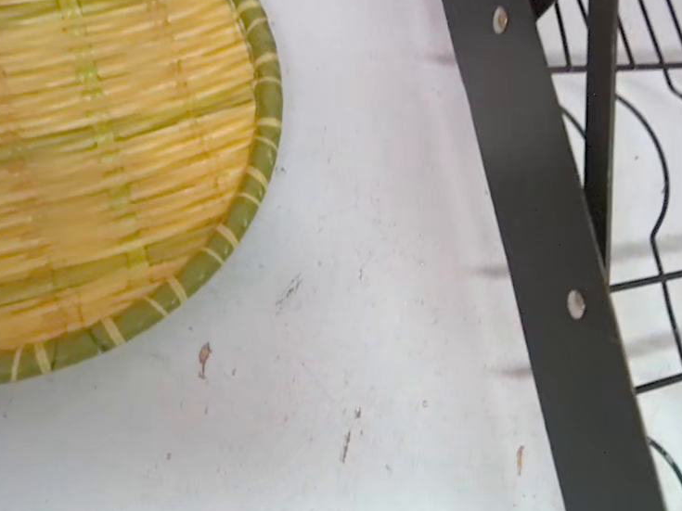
camera depth of the point at column 370, row 338 = 0.231m
rack position in the image = column 538, row 153
